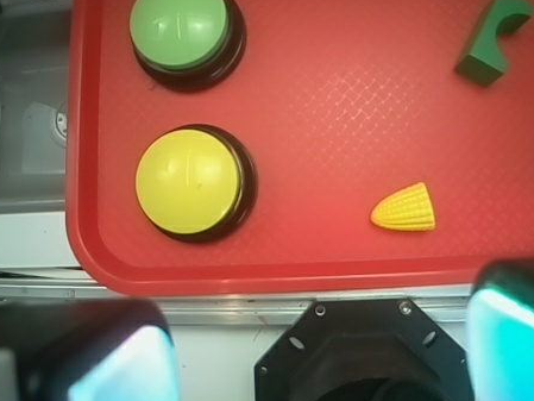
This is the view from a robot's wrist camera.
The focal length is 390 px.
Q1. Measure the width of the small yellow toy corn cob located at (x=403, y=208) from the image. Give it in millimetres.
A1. About 30 millimetres

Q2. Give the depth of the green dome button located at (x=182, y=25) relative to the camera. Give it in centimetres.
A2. About 27.3 centimetres

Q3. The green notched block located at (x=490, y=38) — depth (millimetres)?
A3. About 280 millimetres

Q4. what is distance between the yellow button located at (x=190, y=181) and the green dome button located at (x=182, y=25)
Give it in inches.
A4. About 4.4 inches

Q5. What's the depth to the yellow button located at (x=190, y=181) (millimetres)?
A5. About 257 millimetres

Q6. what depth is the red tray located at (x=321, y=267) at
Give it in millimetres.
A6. About 290 millimetres

